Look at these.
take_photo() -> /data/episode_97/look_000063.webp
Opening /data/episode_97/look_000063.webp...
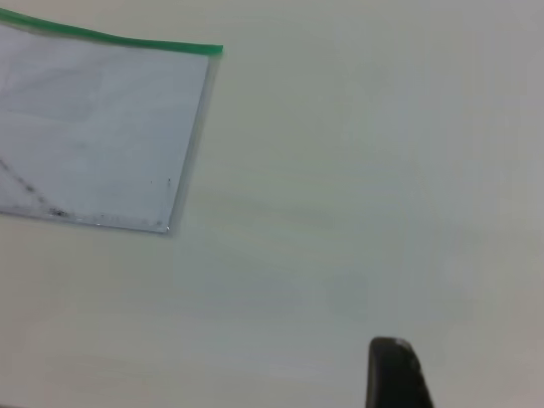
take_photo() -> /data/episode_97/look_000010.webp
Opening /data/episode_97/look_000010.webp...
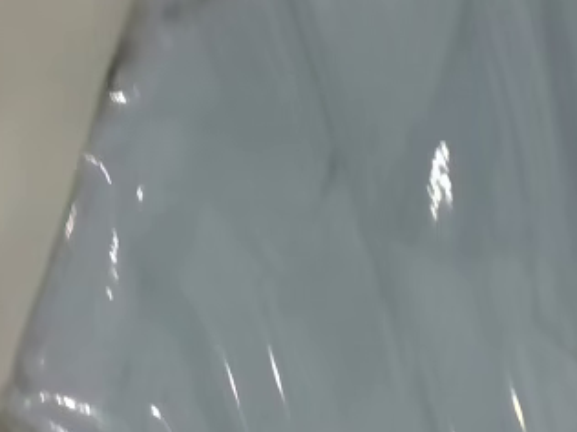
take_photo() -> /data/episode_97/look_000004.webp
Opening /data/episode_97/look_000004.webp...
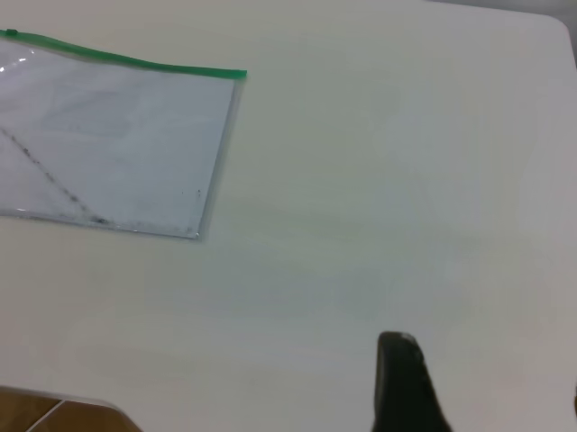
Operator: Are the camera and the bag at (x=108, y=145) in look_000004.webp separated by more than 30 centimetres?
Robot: Yes
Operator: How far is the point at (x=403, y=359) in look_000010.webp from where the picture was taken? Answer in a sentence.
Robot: Along the camera's viewing axis, the point at (x=403, y=359) in look_000010.webp is 26.2 centimetres out.
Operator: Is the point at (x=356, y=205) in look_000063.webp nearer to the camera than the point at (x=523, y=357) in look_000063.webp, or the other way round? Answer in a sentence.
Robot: The nearer to the camera, of the point at (x=523, y=357) in look_000063.webp and the point at (x=356, y=205) in look_000063.webp, is the point at (x=523, y=357) in look_000063.webp.
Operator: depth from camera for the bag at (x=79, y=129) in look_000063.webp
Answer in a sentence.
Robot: The distance from the camera to the bag at (x=79, y=129) in look_000063.webp is 59.7 centimetres.
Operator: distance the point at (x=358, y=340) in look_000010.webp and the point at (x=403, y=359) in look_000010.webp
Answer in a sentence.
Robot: The Euclidean distance from the point at (x=358, y=340) in look_000010.webp to the point at (x=403, y=359) in look_000010.webp measures 1.2 centimetres.
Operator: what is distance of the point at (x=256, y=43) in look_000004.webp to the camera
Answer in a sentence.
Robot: The range from the camera to the point at (x=256, y=43) in look_000004.webp is 69.3 centimetres.
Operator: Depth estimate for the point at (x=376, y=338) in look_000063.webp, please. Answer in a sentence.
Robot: Relative to the camera, the point at (x=376, y=338) in look_000063.webp sits at a depth of 49.0 centimetres.
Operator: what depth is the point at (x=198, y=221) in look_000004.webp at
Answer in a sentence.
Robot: Relative to the camera, the point at (x=198, y=221) in look_000004.webp sits at a depth of 54.8 centimetres.
